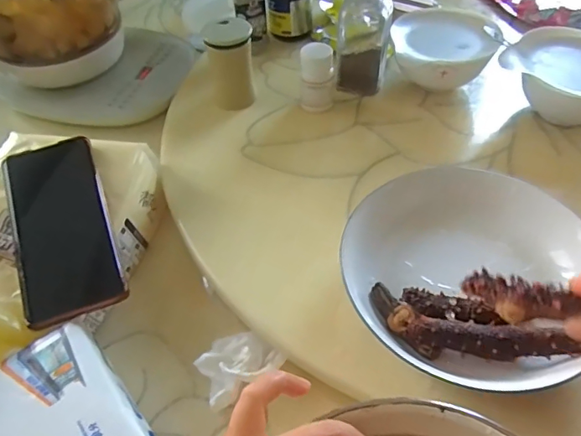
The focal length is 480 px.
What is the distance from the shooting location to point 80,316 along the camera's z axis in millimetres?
362

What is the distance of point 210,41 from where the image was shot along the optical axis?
482mm

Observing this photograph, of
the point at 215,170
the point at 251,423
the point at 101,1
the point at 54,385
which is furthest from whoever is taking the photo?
the point at 101,1

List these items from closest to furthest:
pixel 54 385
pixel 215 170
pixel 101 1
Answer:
pixel 54 385, pixel 215 170, pixel 101 1

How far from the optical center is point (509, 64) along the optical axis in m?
0.452

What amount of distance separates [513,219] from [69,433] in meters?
0.339

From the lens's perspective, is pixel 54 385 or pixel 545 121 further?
pixel 545 121

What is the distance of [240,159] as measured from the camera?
0.472m

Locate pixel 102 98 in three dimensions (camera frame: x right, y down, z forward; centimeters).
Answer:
(-22.0, -14.0, 56.5)

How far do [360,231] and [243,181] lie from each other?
13.6 centimetres

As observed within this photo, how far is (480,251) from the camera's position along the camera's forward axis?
0.361 metres

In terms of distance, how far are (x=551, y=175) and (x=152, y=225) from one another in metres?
0.375

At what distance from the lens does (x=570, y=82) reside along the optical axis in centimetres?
44.5

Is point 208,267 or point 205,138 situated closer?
point 208,267

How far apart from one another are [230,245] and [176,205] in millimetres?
70

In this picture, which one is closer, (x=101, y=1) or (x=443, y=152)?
(x=443, y=152)

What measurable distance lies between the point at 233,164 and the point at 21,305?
217mm

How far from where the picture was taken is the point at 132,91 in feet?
1.897

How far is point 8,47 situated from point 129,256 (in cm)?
30.9

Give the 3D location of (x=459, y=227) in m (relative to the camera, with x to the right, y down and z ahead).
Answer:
(0.130, 0.008, 0.370)

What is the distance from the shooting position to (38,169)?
413mm

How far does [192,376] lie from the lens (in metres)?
0.375

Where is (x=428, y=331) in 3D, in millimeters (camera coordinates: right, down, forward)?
(88, 72, 305)
